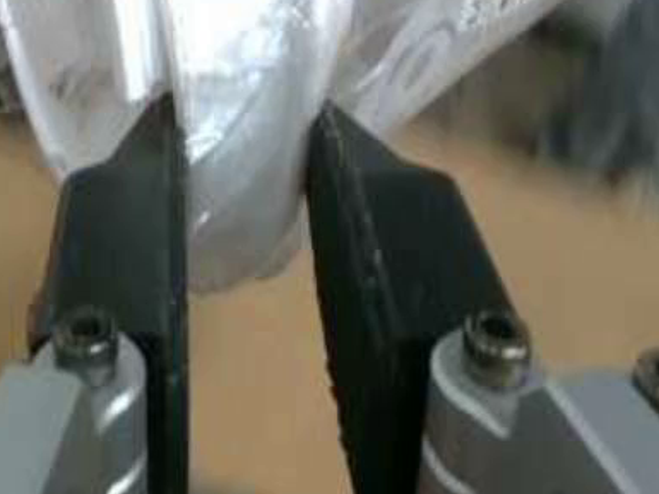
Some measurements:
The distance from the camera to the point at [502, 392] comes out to 9 cm.
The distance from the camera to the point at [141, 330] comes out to 9 cm.
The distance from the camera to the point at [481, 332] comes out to 9 cm.
